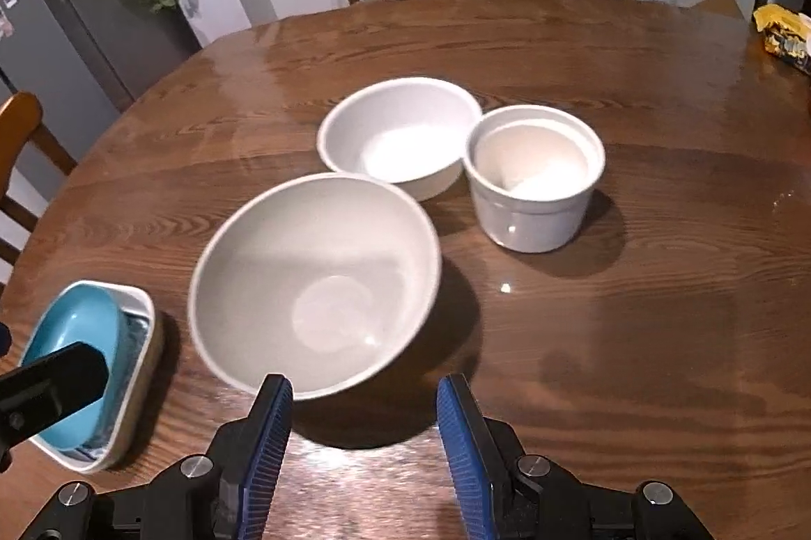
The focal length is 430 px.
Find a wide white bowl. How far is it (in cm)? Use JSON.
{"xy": [399, 132], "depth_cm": 32.8}
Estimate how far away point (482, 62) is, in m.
0.383
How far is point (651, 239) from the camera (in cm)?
24.1
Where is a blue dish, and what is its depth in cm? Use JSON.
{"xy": [86, 314], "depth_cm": 30.5}
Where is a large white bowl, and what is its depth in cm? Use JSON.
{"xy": [318, 280], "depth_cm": 27.6}
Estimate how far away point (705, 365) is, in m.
0.189
